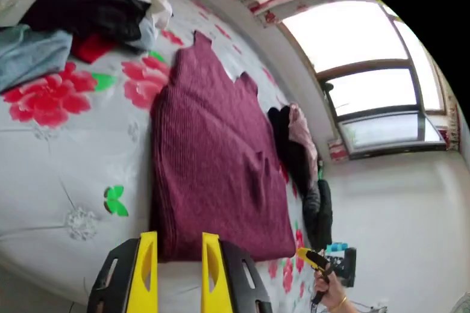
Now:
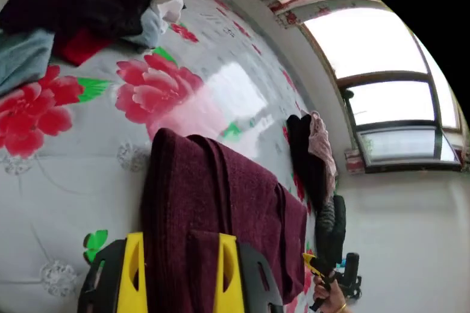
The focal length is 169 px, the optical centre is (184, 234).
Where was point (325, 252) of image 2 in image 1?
[315, 233]
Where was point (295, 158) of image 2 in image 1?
[278, 147]
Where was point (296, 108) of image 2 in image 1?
[276, 101]
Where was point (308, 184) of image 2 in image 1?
[293, 170]
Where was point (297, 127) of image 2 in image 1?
[278, 118]
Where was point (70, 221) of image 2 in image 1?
[92, 176]
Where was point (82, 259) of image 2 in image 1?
[103, 207]
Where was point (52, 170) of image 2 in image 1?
[77, 138]
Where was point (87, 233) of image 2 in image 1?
[107, 186]
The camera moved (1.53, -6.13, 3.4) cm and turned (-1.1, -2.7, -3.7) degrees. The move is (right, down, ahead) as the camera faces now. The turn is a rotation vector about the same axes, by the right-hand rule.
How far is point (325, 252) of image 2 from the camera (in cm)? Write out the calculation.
Match in image 1: (315, 233)
Lens distortion: too large to triangulate
Estimated depth: about 66.0 cm
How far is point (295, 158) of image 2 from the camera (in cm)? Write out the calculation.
Match in image 1: (278, 147)
Lens distortion: too large to triangulate
Estimated depth: about 49.8 cm
